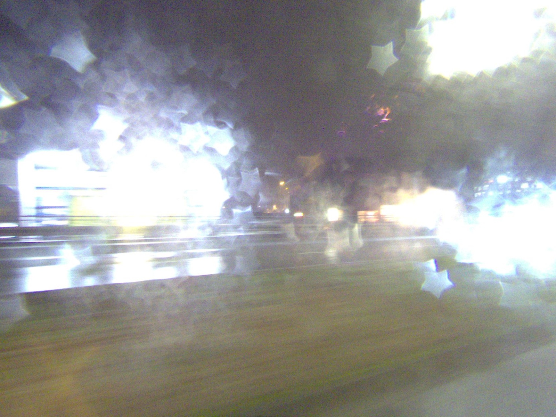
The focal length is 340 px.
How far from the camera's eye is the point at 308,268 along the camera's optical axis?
7.97 m

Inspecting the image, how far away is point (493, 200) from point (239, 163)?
103 ft

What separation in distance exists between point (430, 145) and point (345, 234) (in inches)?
418

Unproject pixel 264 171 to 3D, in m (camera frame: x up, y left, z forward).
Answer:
(1.82, 0.71, 17.52)

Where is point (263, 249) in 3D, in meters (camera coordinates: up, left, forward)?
(-1.50, 0.56, 13.02)

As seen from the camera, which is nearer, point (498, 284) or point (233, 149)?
point (498, 284)

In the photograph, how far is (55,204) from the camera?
2451cm

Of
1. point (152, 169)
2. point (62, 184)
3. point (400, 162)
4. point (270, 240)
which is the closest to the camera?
point (270, 240)

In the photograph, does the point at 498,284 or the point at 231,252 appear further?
the point at 231,252

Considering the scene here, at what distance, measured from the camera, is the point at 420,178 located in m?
22.7

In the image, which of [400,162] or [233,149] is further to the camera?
[400,162]

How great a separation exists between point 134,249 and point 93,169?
1649 centimetres

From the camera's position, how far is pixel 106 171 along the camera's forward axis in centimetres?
2636

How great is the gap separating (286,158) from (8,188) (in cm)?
1868

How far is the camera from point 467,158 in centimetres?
829

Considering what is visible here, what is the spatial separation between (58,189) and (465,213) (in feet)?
86.5

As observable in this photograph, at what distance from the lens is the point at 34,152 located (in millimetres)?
22008

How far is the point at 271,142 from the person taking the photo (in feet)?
57.7

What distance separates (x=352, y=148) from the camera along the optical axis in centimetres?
699

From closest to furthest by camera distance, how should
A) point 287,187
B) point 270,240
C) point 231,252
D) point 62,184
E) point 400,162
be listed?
point 231,252, point 270,240, point 287,187, point 400,162, point 62,184

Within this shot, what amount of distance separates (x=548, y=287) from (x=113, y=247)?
1246 cm

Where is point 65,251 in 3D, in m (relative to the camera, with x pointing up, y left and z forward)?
(-1.42, 7.27, 11.50)

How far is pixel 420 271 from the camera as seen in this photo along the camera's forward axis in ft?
25.1
